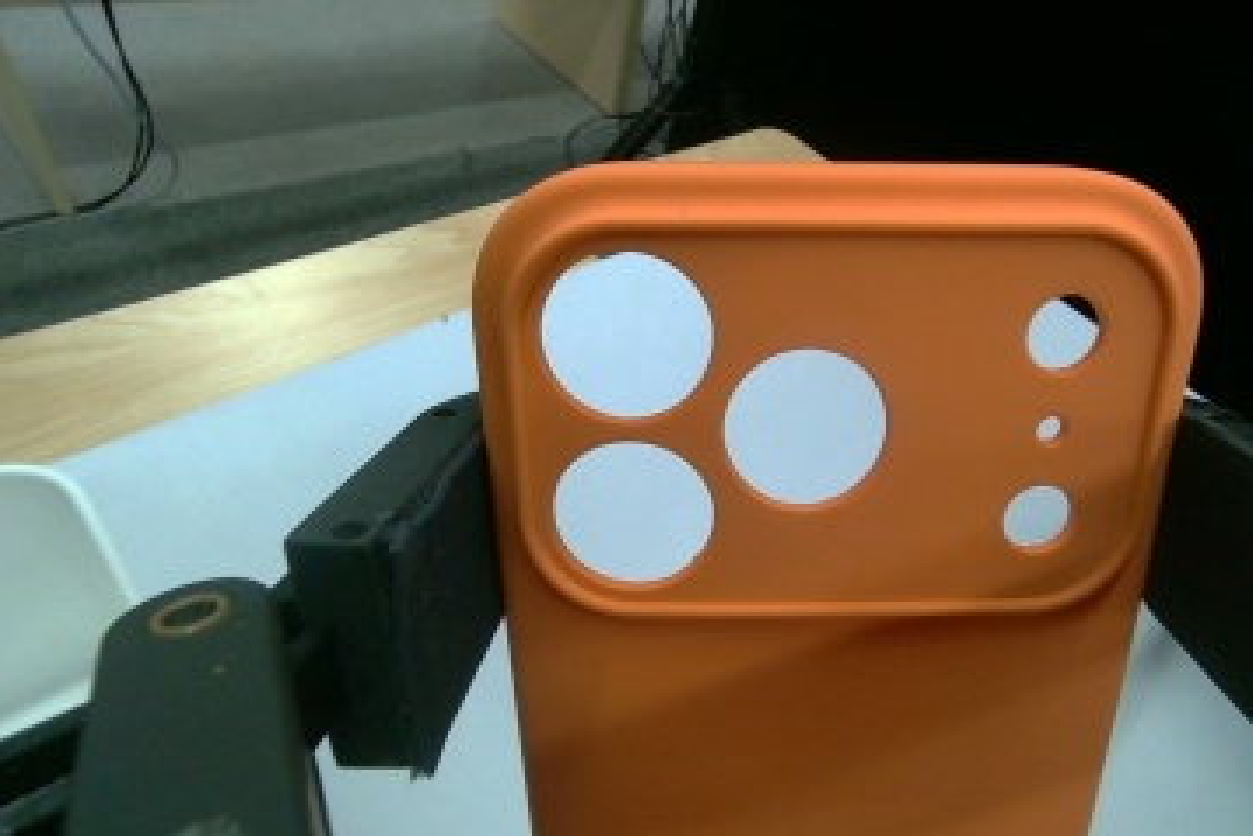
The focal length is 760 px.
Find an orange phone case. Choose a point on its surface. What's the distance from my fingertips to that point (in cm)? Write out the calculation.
Where the fingertips would meet: pixel (805, 433), depth: about 11.2 cm
Orange phone case: pixel (855, 683), depth: about 8.2 cm
Ahead = object depth - fingertip depth = 8.2 - 11.2 = -3.0 cm
Right of the fingertips: about 0.3 cm
Down from the fingertips: about 2.7 cm
Total distance = sqrt(ahead^2 + right^2 + down^2) = sqrt((-3.0)^2 + 0.3^2 + 2.7^2) = 4.0 cm
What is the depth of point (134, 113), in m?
1.47
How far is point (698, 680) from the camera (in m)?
0.08
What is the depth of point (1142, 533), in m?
0.08
